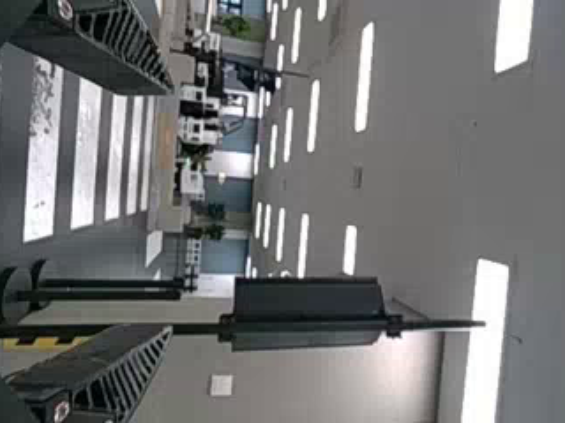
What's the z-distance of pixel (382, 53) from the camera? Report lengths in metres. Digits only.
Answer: 3.917
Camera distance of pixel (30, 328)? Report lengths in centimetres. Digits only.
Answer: 146.8
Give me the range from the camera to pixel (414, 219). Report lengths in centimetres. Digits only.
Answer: 307.7
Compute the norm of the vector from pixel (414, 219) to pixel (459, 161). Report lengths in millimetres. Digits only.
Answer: 696
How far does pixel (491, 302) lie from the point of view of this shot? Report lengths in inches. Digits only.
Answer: 84.5
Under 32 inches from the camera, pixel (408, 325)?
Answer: no
